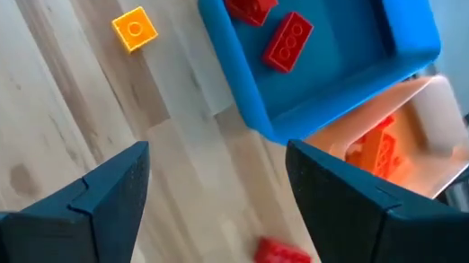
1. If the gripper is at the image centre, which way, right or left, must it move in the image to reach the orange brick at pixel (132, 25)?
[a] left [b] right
[a]
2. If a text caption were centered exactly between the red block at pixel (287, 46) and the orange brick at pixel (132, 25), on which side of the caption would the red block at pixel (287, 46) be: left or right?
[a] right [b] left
[a]
